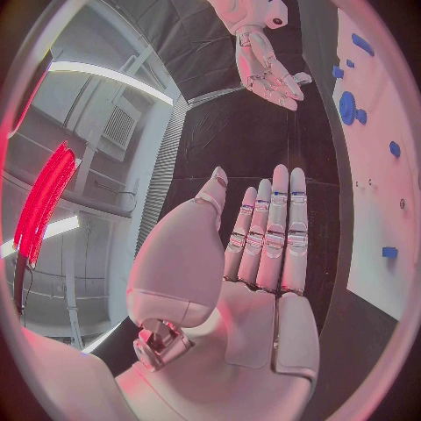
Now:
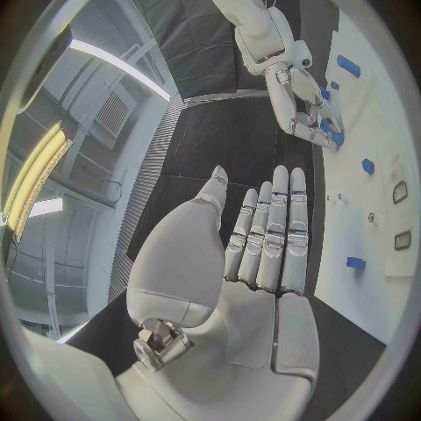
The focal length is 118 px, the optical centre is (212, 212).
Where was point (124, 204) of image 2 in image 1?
[139, 213]
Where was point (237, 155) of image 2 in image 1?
[249, 149]
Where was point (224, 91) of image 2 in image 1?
[227, 85]
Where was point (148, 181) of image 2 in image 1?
[161, 187]
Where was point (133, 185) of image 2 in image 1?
[147, 193]
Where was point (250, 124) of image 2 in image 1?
[258, 115]
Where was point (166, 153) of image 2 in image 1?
[176, 156]
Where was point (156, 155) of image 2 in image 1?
[166, 160]
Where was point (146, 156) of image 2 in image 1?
[157, 163]
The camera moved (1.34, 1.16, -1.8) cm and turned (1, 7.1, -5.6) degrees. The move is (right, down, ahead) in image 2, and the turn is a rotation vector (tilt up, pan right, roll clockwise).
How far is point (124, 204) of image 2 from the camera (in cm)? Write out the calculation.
Same point in image 1: (139, 213)
Lens distortion: too large to triangulate
Estimated depth ≈ 128.2 cm
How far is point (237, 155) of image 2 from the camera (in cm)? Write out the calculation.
Same point in image 1: (249, 149)
Lens distortion: too large to triangulate
Estimated depth ≈ 82.8 cm
